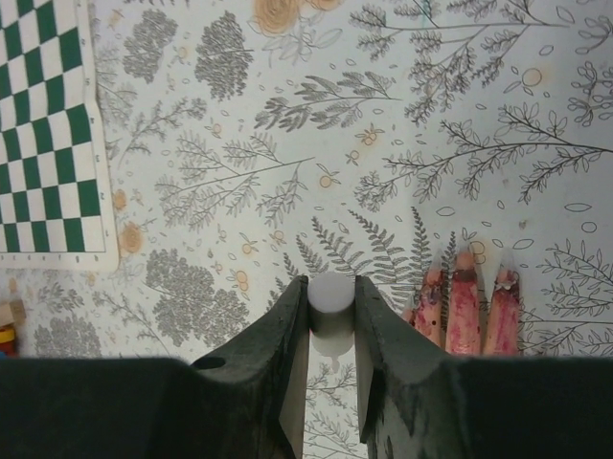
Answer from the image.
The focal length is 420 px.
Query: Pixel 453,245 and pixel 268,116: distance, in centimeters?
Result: ~15.7 cm
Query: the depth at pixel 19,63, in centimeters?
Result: ~48.4 cm
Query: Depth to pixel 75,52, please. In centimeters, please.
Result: ~42.2 cm
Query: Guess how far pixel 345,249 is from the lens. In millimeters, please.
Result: ~275 mm
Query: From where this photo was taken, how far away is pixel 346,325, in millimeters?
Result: ~128 mm
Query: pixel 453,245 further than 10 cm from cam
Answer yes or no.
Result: yes
